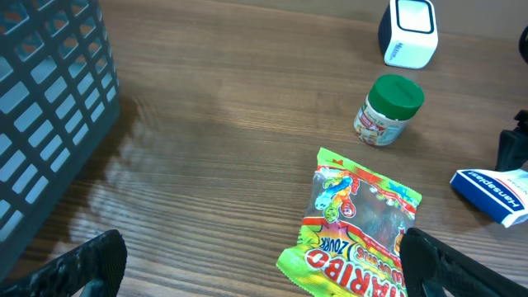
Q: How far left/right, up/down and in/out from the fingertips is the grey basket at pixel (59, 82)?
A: left: 196 mm, up: 18 mm, forward: 185 mm
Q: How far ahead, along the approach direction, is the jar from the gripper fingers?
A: 262 mm
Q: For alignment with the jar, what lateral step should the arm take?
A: right: 165 mm
